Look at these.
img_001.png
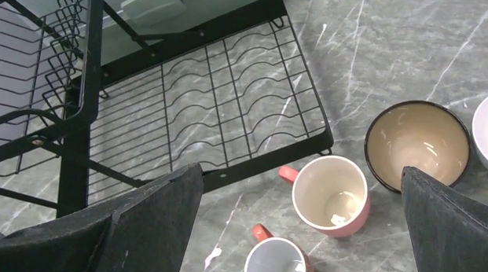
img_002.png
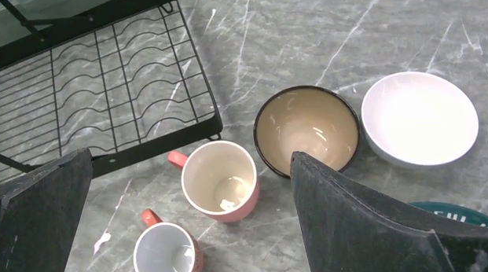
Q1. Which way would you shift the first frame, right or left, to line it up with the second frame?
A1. left

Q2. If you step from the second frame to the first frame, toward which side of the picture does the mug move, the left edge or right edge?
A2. right edge

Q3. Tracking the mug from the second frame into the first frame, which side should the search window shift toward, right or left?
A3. right

